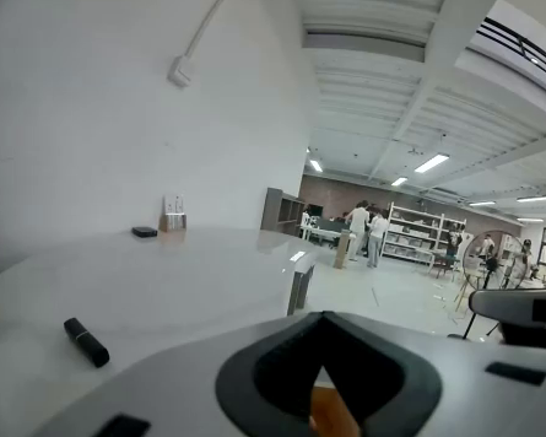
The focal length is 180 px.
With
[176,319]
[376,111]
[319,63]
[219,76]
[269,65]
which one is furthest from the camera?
[376,111]

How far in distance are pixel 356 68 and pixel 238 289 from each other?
7.535 ft

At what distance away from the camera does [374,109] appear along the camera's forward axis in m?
2.156

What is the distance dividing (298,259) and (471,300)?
0.557m

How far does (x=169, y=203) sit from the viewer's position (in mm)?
686

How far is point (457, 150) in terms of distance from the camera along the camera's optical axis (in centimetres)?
212.8

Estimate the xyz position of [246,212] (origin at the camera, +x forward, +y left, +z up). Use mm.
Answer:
(1243, 179, 37)

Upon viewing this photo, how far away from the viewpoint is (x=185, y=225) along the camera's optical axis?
75.2cm

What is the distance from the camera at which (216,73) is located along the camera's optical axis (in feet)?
2.260

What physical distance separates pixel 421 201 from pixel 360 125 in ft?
8.987

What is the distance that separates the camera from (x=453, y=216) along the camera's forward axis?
337.3 centimetres

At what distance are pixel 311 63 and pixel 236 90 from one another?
1367 millimetres

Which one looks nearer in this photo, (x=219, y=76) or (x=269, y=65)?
(x=219, y=76)

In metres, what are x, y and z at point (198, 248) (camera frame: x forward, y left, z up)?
(0.584, 0.238, -0.093)

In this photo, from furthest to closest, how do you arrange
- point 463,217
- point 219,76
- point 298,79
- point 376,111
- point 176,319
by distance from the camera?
point 463,217
point 376,111
point 298,79
point 219,76
point 176,319

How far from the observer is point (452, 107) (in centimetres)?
135.3

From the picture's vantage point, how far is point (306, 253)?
2.456 ft

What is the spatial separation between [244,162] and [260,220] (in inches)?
20.32

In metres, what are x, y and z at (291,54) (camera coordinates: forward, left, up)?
(1.187, -0.075, 1.286)

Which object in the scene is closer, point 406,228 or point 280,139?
point 280,139

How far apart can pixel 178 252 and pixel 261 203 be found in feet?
3.148

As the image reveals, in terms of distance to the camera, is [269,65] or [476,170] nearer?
[269,65]

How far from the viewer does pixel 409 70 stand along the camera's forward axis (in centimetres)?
122.5
